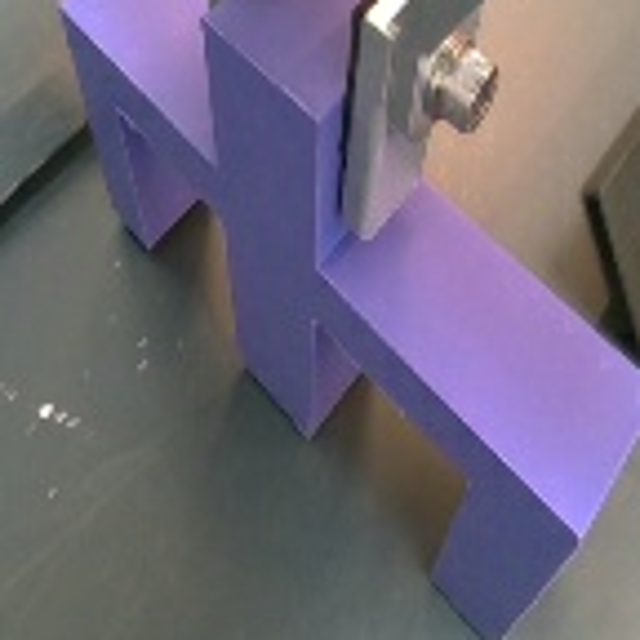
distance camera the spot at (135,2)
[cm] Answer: Roughly 19.2 cm from the viewpoint.
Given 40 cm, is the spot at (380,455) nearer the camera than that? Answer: yes
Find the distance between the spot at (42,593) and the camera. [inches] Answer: That's 7.4 in.
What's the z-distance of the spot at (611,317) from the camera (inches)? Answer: It's roughly 8.9 in from the lens.
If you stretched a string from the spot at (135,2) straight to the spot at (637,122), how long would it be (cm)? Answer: Somewhere around 15.0 cm.
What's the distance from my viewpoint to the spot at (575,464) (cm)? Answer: Close to 14.2 cm.
